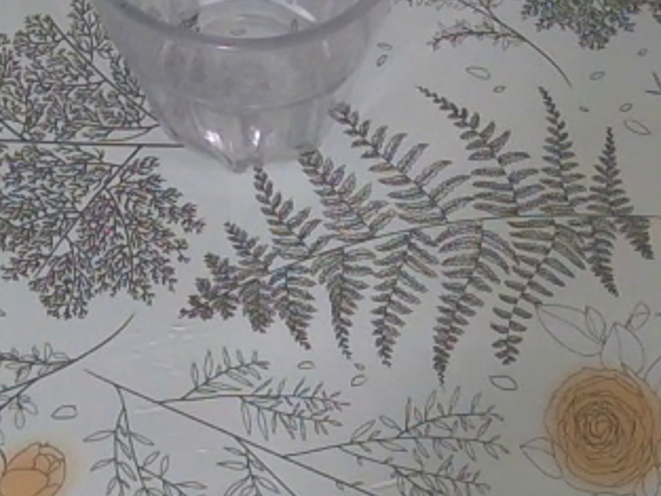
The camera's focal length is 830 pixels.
* **depth to the surface at 659,49 (centimetres):** 30.0
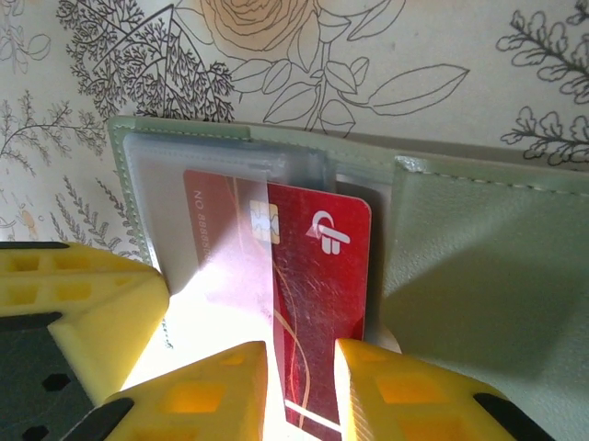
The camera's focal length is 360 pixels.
* **depth to the surface at 279,99 (centimetres):** 9.2
